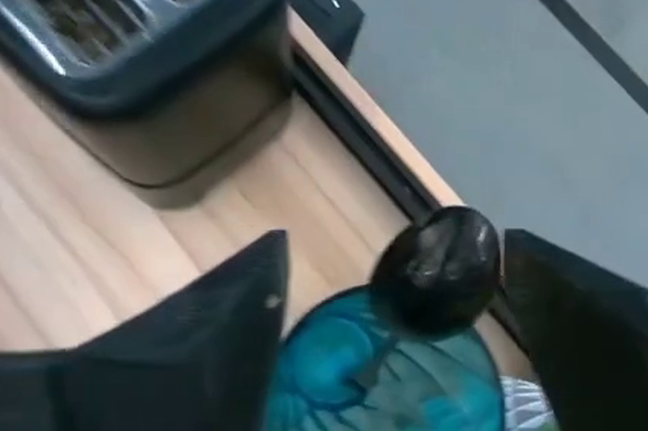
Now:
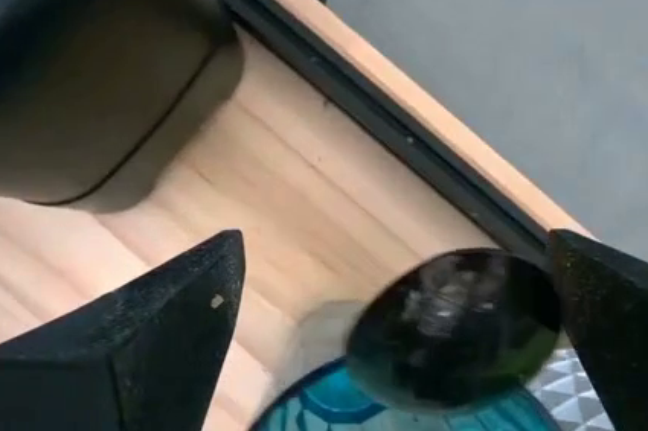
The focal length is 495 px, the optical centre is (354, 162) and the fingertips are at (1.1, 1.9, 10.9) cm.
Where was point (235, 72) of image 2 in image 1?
[285, 121]
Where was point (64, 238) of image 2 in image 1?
[128, 224]
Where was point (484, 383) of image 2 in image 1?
[449, 319]
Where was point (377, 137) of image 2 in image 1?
[383, 185]
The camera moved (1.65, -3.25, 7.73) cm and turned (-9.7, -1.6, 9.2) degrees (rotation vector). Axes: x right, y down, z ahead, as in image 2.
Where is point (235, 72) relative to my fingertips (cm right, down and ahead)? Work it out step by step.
In image 1: (285, 121)
Lens distortion: small
Without the rotation = (285, 121) rotated by (9.7, 1.6, -9.2) degrees = (285, 46)
Parallax in x = 285 - 235 = 50 px
Pixels from centre = 285 - 354 = -69 px
Depth = (focal length * move right - pixels from centre * move ahead) / parallax = (495 * 1.65 - (-69) * 7.73) / 50 = (816.75 - (-533.37)) / 50 = 1350.12 / 50 = 27.0 cm
Right of the camera = (x - centre x) * depth / focal length = (235 - 354) * 27.0 / 495 = -6.5 cm
Down from the camera = (y - centre y) * depth / focal length = (72 - 162) * 27.0 / 495 = -4.9 cm
From the fingertips = (right, down, depth) - fingertips = (-6.5, -4.9, 27.0) - (1.1, 1.9, 10.9) = (-7.6, -6.8, 16.1) cm
If I closed now, would that point be between the fingertips? no
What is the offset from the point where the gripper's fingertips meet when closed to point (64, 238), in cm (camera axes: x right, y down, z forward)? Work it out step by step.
In image 1: (128, 224)
Lens distortion: small
Without the rotation = (128, 224) rotated by (9.7, 1.6, -9.2) degrees = (153, 173)
Parallax in x = 153 - 64 = 89 px
Pixels from centre = 153 - 354 = -201 px
Depth = (focal length * move right - pixels from centre * move ahead) / parallax = (495 * 1.65 - (-201) * 7.73) / 89 = (816.75 - (-1553.73)) / 89 = 2370.48 / 89 = 26.6 cm
Right of the camera = (x - centre x) * depth / focal length = (64 - 354) * 26.6 / 495 = -15.6 cm
Down from the camera = (y - centre y) * depth / focal length = (238 - 162) * 26.6 / 495 = 4.1 cm
From the fingertips = (right, down, depth) - fingertips = (-15.6, 4.1, 26.6) - (1.1, 1.9, 10.9) = (-16.7, 2.2, 15.7) cm
If I closed now, would that point be between the fingertips? no
